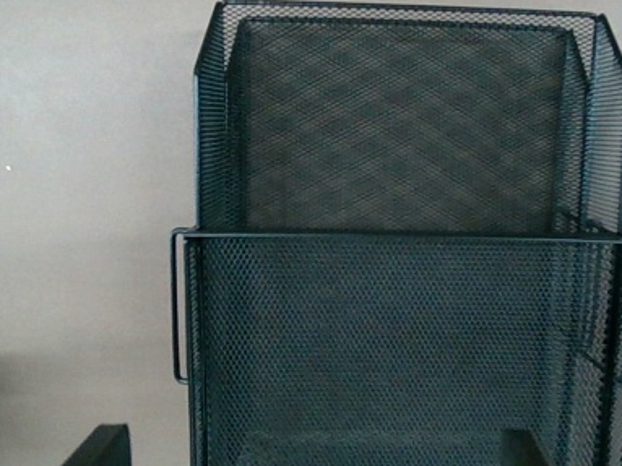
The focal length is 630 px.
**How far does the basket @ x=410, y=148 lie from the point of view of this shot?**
18.4 in

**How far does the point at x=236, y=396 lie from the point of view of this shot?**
18.8 in

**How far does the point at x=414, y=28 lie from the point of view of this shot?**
17.8 in

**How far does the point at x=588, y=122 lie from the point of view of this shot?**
15.5 in

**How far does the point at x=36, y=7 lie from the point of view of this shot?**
18.5 in

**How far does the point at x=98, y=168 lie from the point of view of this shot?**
19.1 in

